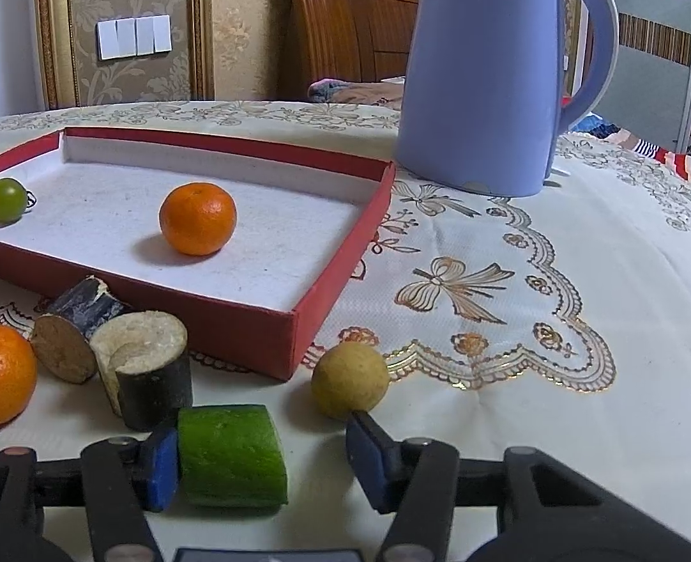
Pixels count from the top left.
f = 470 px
- the spot at (517,300) depth estimate (meters): 0.252
- the kettle at pixel (478,58)-the spot at (538,263) closer to camera: spot at (538,263)
- more distant of the spot at (59,176) / the spot at (119,259): spot at (59,176)
- the kettle at pixel (478,58) → the spot at (52,331) length (meters): 0.360
